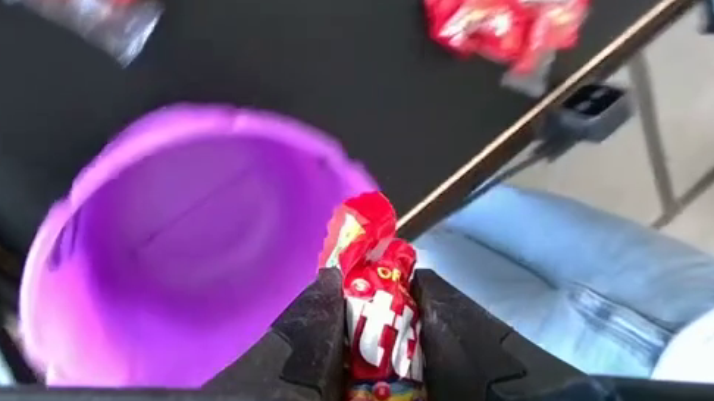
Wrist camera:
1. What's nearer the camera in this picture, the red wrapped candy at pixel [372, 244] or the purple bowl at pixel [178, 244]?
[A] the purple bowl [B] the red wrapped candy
B
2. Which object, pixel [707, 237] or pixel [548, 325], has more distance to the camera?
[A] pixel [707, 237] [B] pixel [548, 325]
A
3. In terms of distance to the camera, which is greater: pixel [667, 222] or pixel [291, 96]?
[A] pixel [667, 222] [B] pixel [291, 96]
A
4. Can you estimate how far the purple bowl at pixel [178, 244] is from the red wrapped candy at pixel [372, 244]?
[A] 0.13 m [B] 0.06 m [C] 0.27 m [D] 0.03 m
C
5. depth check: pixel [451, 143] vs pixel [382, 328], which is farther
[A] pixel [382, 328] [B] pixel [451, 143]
B
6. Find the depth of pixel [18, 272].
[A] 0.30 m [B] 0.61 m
A
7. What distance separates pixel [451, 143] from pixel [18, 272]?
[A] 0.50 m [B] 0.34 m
B
